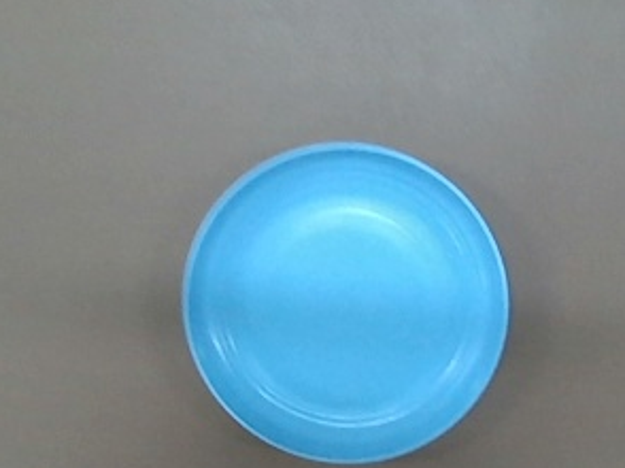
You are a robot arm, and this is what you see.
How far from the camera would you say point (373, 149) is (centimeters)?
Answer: ~49.4 centimeters.
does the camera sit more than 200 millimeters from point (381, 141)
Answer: Yes.
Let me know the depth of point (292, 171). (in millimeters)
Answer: ~502 millimeters.
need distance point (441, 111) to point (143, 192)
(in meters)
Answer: ~0.190 meters.
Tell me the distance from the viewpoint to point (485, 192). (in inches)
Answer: ~19.9 inches.
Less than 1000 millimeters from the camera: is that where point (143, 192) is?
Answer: Yes.
